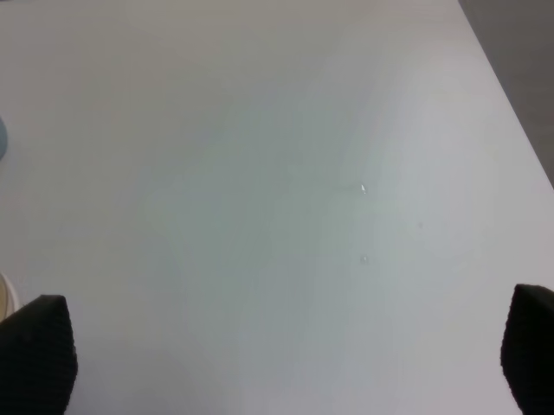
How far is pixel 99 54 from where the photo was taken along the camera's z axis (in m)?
0.510

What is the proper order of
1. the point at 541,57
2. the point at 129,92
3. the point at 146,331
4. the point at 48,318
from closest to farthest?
the point at 48,318, the point at 146,331, the point at 129,92, the point at 541,57

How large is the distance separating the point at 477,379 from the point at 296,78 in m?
0.313

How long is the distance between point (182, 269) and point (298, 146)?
154 millimetres

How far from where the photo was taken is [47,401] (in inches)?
4.14

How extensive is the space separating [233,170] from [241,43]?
171 mm

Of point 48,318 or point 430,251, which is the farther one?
point 430,251

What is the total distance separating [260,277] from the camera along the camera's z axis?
0.377m

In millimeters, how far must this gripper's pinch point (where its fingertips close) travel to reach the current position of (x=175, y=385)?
230

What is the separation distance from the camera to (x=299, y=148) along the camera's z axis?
45.9cm

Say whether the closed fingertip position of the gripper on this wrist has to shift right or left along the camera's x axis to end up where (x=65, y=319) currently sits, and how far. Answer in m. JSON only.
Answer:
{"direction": "left", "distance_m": 0.048}

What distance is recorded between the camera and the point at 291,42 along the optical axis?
548 mm

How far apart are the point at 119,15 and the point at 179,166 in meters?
0.218

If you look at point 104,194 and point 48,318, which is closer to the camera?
point 48,318

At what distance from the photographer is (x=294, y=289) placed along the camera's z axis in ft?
1.223

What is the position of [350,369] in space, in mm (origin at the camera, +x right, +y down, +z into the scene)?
(46, 104, 340)

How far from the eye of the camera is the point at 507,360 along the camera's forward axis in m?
0.124

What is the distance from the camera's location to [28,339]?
97mm

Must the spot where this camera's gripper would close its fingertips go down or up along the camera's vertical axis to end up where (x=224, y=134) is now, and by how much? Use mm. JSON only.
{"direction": "up", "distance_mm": 94}

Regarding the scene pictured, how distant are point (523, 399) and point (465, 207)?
334 millimetres

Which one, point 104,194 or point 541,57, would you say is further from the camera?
point 541,57

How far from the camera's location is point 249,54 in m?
0.532

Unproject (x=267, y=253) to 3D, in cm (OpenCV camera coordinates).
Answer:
(-0.8, 3.4, 38.9)

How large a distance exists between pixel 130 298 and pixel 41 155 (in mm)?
156

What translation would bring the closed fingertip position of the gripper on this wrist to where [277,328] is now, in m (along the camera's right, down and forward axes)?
(-0.003, 0.051, 0.233)

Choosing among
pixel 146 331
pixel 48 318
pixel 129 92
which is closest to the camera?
pixel 48 318

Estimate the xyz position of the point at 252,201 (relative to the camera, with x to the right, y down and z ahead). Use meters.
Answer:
(-0.021, -0.006, 0.419)
